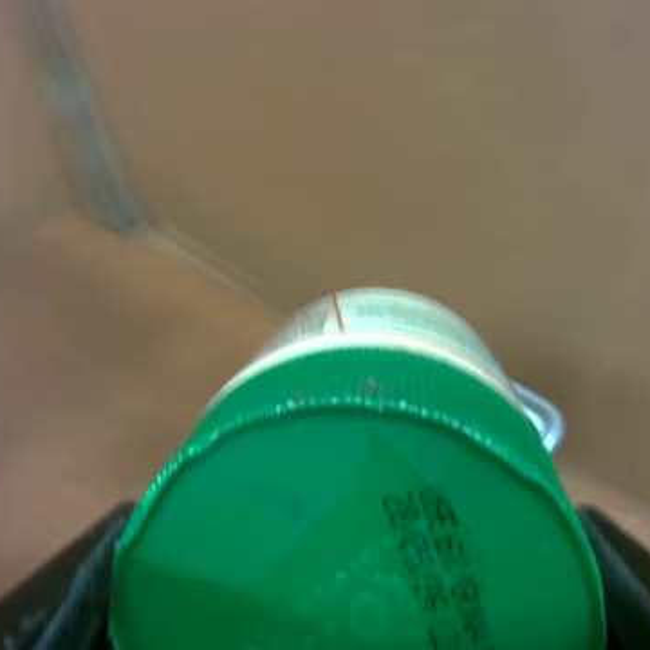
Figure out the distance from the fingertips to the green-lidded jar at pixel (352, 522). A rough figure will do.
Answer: 1 in.
